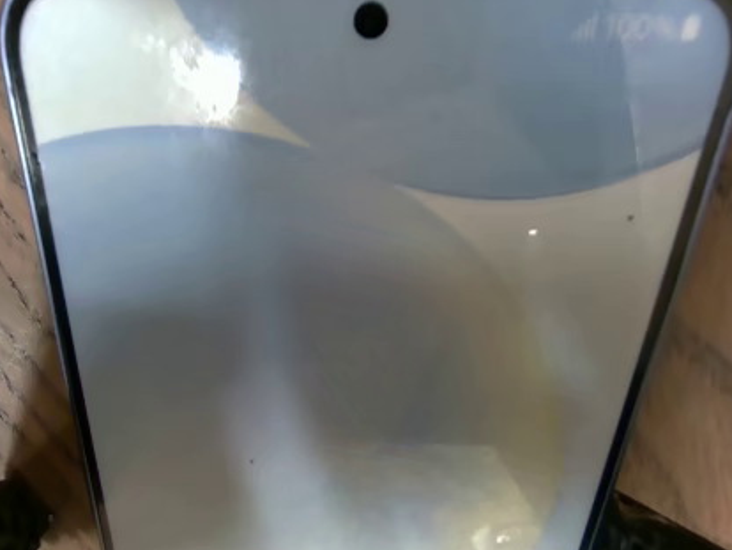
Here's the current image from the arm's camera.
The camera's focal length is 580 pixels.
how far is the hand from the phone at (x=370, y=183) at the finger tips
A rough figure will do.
2 in.
